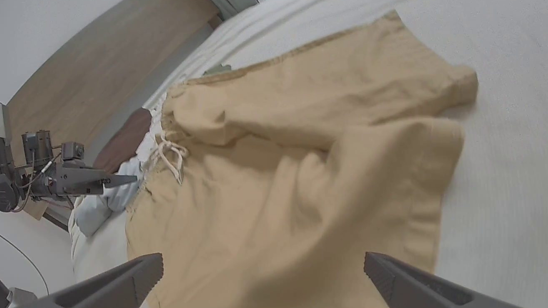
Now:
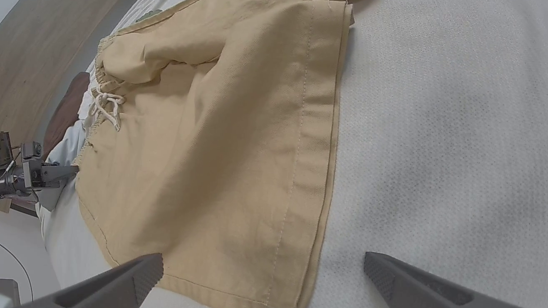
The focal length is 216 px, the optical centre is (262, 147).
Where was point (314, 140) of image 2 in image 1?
[416, 257]
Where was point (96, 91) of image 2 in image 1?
[160, 137]
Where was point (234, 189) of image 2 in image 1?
[330, 293]
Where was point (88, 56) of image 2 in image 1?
[148, 92]
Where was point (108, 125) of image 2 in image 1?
[169, 175]
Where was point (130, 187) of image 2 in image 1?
[194, 253]
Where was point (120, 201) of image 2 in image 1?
[180, 264]
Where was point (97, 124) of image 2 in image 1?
[157, 171]
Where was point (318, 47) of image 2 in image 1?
[431, 168]
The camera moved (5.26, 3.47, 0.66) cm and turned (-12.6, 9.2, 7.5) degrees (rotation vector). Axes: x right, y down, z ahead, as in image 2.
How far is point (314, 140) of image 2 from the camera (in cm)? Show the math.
Match in image 1: (416, 257)
Lens distortion: too large to triangulate
Depth by eye ≈ 12.8 cm
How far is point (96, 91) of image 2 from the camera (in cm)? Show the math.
Match in image 1: (160, 137)
Lens distortion: too large to triangulate
Depth by eye ≈ 33.7 cm
